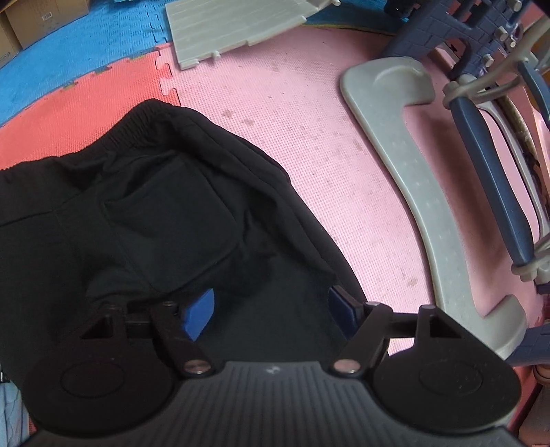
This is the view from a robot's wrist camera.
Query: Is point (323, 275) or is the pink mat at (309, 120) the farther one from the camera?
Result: pink mat at (309, 120)
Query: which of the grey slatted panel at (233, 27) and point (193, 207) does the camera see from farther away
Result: grey slatted panel at (233, 27)
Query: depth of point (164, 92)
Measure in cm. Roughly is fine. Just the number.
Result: 34
